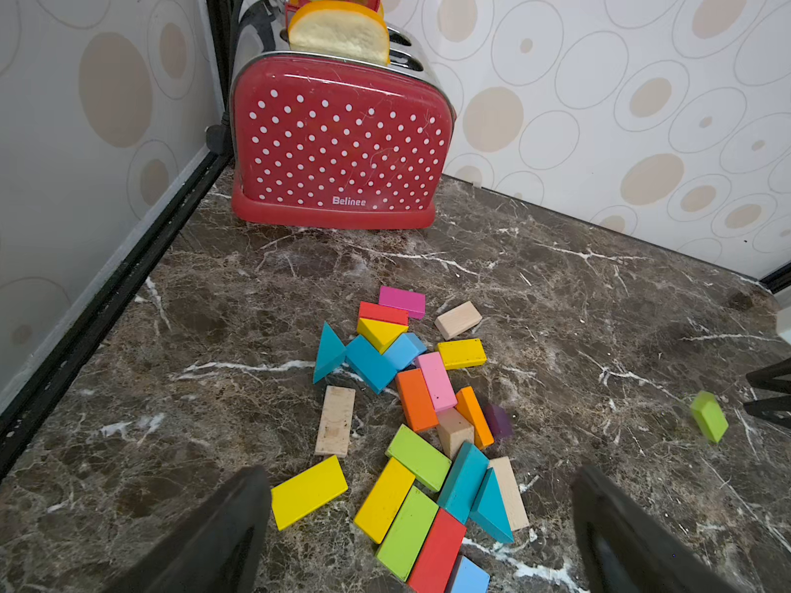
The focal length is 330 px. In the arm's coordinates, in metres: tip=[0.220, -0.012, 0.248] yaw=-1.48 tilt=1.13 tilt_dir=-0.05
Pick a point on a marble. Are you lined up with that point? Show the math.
Marble: at (374, 413)
Where the gripper would land, going straight down: (337, 534)
Error right in the image: about 0.026 m
Error up in the image: about 0.100 m
Image right, in the arm's axes = (cos(yaw), sin(yaw)) = (cos(-1.48), sin(-1.48)) = (0.091, -0.996)
Image up, in the arm's axes = (-sin(yaw), cos(yaw)) = (0.996, 0.091)
Move = error right * image right + error up * image up = 0.026 * (0.091, -0.996) + 0.100 * (0.996, 0.091) = (0.102, -0.017) m
Goal = tip + move = (0.220, -0.012) + (0.102, -0.017) = (0.322, -0.029) m
Distance to move = sqrt(0.102^2 + (-0.017)^2) = 0.103 m
Lined up (within 0.02 m)? 0.103 >= 0.02, so no
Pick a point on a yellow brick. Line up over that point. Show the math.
Yellow brick: at (309, 491)
Where the gripper would land, going straight down: (337, 534)
Error right in the image: about -0.029 m
Error up in the image: about 0.028 m
Image right, in the arm's axes = (cos(yaw), sin(yaw)) = (cos(-1.48), sin(-1.48)) = (0.091, -0.996)
Image up, in the arm's axes = (-sin(yaw), cos(yaw)) = (0.996, 0.091)
Move = error right * image right + error up * image up = -0.029 * (0.091, -0.996) + 0.028 * (0.996, 0.091) = (0.025, 0.031) m
Goal = tip + move = (0.220, -0.012) + (0.025, 0.031) = (0.245, 0.019) m
Distance to move = sqrt(0.025^2 + 0.031^2) = 0.040 m
Already lined up (within 0.02 m)? 0.040 >= 0.02, so no
